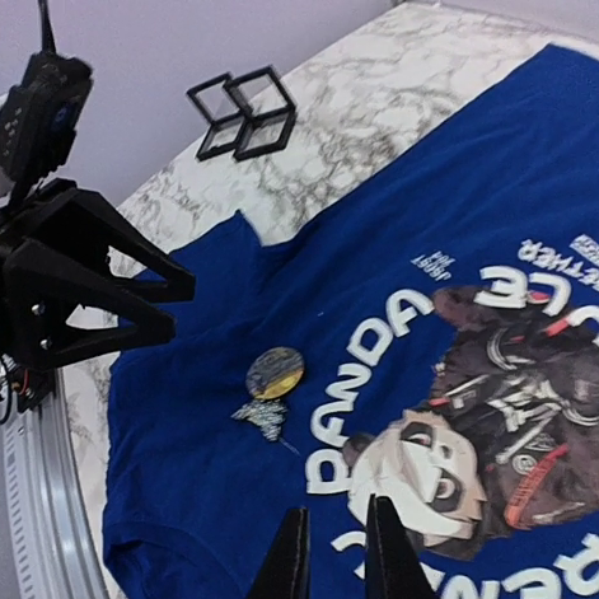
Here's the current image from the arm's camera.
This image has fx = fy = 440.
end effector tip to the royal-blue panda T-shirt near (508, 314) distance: 20.8 cm.
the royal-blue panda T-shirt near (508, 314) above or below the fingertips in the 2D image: Above.
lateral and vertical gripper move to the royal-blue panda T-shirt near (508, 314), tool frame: Right by 11.8 cm / down by 3.3 cm.
